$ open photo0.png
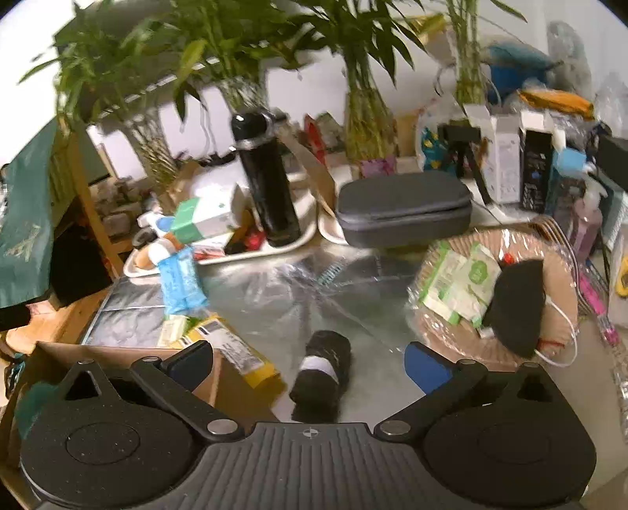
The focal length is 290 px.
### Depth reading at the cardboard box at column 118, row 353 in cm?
Approximately 18.2 cm.

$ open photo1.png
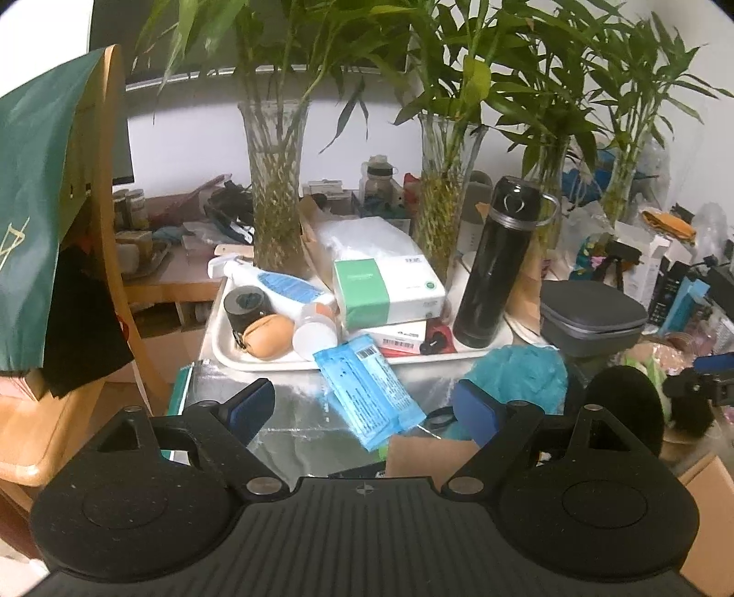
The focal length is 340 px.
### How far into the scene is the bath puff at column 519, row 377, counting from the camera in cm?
Approximately 29.8 cm.

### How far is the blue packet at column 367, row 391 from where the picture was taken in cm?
Approximately 36.7 cm.

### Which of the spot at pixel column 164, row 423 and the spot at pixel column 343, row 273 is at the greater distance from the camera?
The spot at pixel column 343, row 273.

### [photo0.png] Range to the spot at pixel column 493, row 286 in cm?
Approximately 30.8 cm.

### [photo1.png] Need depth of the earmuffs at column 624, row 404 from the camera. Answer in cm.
Approximately 29.9 cm.

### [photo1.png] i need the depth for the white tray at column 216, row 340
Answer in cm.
Approximately 40.9 cm.

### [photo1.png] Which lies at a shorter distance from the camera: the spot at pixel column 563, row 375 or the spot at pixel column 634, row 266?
The spot at pixel column 563, row 375.

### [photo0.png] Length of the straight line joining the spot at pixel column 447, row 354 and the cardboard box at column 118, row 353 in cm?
Approximately 32.6 cm.

